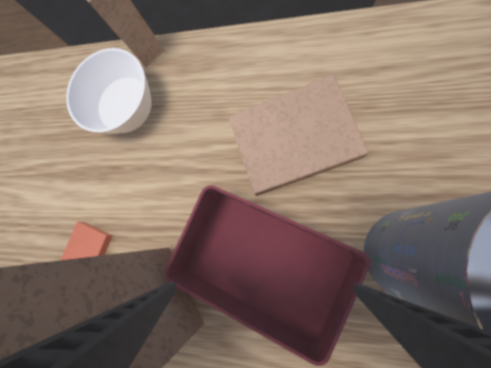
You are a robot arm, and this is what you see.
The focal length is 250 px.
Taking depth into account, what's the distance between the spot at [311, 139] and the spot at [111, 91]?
20.2 centimetres

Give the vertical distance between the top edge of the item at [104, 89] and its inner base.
2.6 centimetres

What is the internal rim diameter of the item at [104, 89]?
7.4 centimetres

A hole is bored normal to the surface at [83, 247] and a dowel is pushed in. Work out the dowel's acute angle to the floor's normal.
0 degrees

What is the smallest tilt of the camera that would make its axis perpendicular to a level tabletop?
15 degrees

